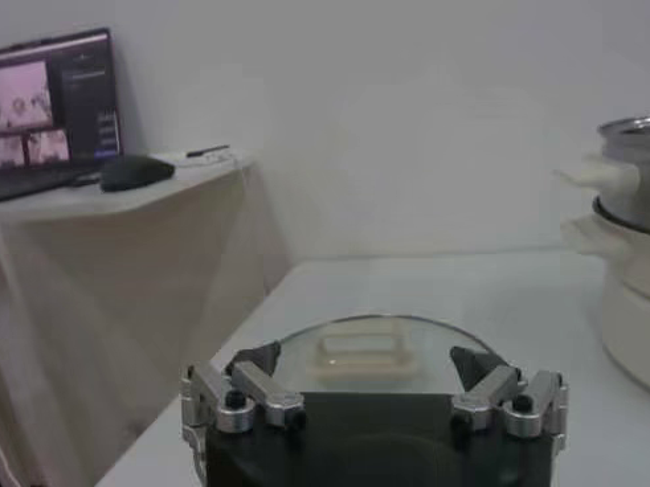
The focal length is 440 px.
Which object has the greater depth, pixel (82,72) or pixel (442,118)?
Pixel (82,72).
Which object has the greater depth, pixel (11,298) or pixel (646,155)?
Pixel (11,298).
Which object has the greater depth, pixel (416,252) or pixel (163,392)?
Pixel (163,392).
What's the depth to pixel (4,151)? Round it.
92 centimeters.
